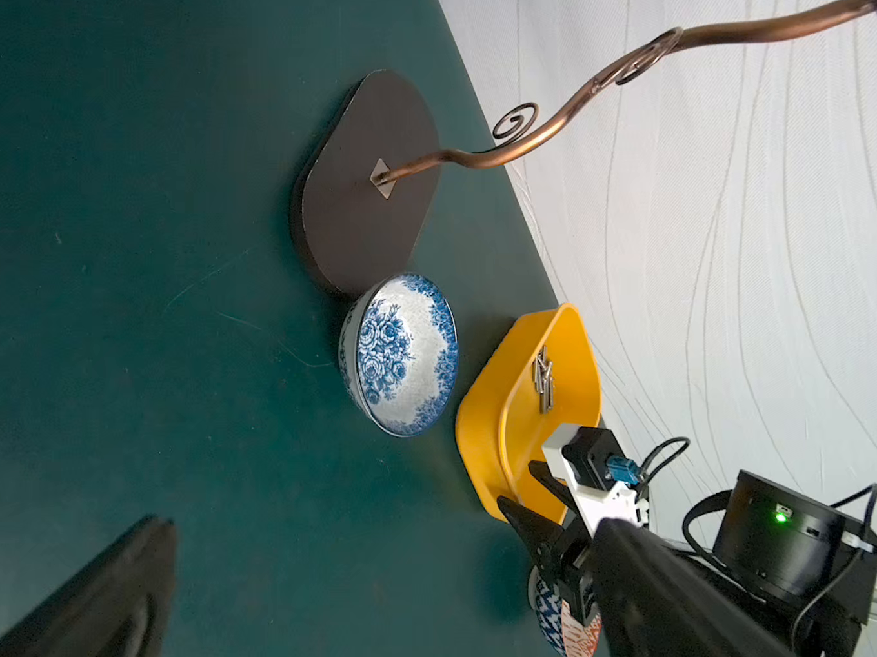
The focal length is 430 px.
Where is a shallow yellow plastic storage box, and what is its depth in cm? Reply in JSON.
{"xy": [492, 449], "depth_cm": 39.7}
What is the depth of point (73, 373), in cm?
22.3
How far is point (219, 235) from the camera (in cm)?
28.4
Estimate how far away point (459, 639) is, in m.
0.406
